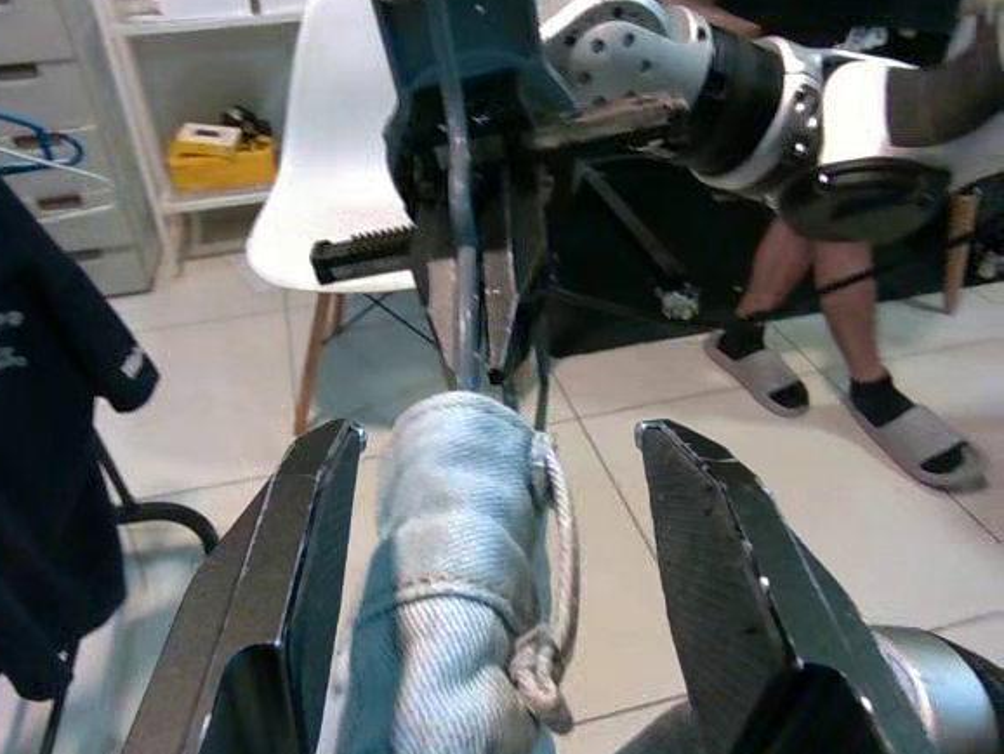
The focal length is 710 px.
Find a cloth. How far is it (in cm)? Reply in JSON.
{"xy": [450, 593], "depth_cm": 10.0}
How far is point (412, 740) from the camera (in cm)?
8.9
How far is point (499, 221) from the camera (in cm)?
18.2
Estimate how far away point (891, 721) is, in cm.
6.3
